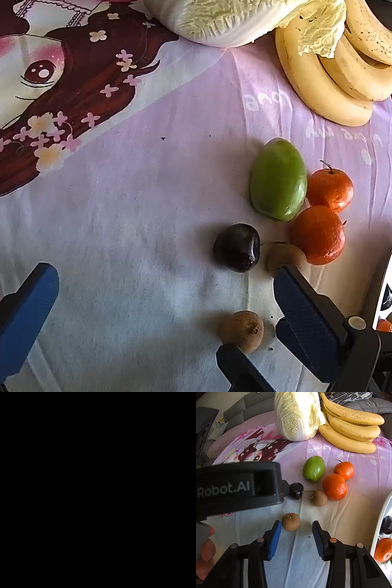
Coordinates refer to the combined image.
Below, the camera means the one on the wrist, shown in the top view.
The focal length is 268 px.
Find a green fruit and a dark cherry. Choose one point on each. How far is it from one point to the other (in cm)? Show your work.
Green fruit: at (277, 180), depth: about 14.4 cm
Dark cherry: at (237, 247), depth: about 13.9 cm
Gap across the image: about 4.5 cm
Depth gap = 14.4 - 13.9 = 0.5 cm
Total distance = sqrt(gap across the image^2 + depth gap^2) = sqrt(4.5^2 + 0.5^2) = 4.5 cm
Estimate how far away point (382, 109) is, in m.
0.27
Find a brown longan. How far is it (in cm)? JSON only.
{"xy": [242, 330], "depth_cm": 12.5}
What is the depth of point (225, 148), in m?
0.17
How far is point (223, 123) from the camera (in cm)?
17.2
